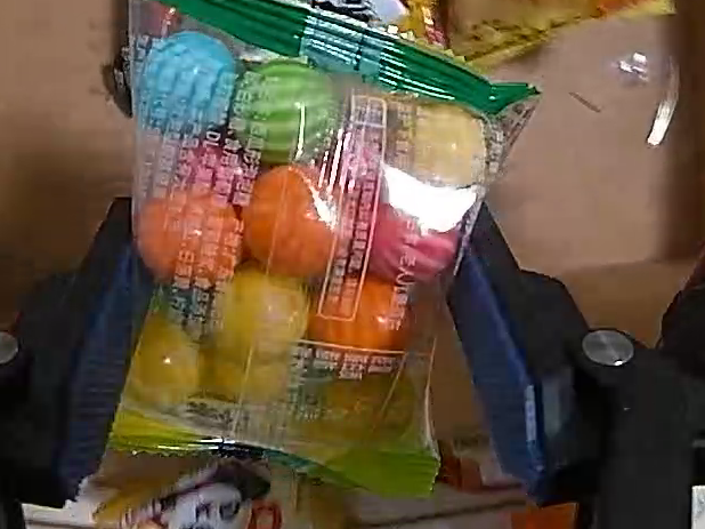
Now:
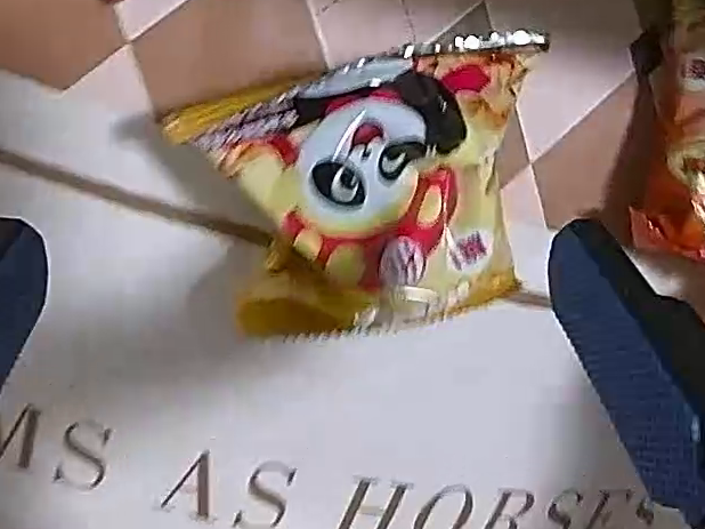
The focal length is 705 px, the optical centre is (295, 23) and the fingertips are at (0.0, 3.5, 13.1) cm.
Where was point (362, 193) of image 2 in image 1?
out of view
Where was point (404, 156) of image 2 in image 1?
[234, 506]
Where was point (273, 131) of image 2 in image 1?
[152, 513]
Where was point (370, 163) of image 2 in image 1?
[214, 517]
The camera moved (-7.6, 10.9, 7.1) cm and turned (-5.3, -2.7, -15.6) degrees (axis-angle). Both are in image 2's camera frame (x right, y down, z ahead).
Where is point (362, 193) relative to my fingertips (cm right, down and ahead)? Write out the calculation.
Same point in image 1: out of view, so can't triangulate
Depth ~ 14.8 cm
Right of the camera = (x - centre x) * depth / focal length = (362 - 295) * 14.8 / 705 = 1.4 cm
Down from the camera = (y - centre y) * depth / focal length = (193 - 23) * 14.8 / 705 = 3.6 cm
From the fingertips = (right, down, depth) - fingertips = (1.4, 3.6, 14.8) - (0.0, 3.5, 13.1) = (1.4, 0.1, 1.7) cm
Between the fingers? no
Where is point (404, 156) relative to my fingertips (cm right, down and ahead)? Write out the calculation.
Same point in image 1: (234, 506)
Lens distortion: too large to triangulate
Depth ~ 15.0 cm
Right of the camera = (x - centre x) * depth / focal length = (404 - 295) * 15.0 / 705 = 2.3 cm
Down from the camera = (y - centre y) * depth / focal length = (156 - 23) * 15.0 / 705 = 2.8 cm
From the fingertips = (right, down, depth) - fingertips = (2.3, 2.8, 15.0) - (0.0, 3.5, 13.1) = (2.3, -0.7, 1.9) cm
Between the fingers? no
